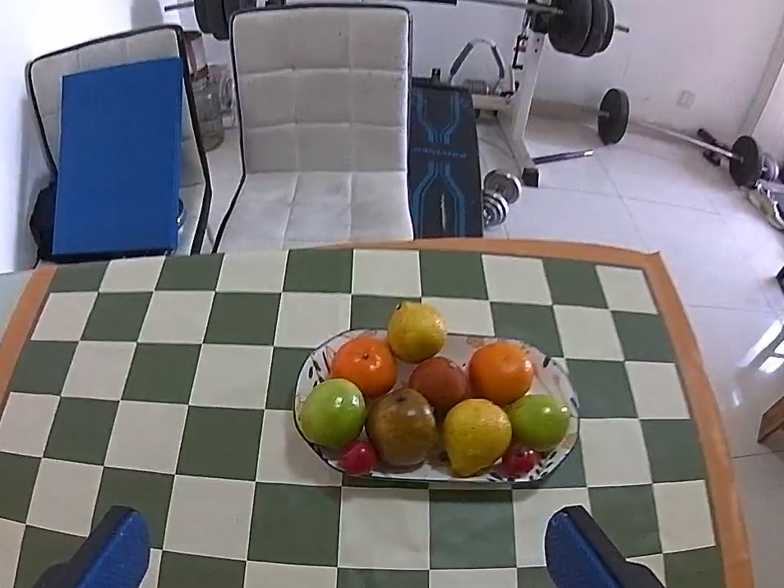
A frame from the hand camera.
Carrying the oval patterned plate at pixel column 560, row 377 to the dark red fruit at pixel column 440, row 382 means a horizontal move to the left in the frame.
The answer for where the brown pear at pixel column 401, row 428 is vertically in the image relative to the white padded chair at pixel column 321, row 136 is down.
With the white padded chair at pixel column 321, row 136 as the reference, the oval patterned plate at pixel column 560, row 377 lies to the right in the picture.
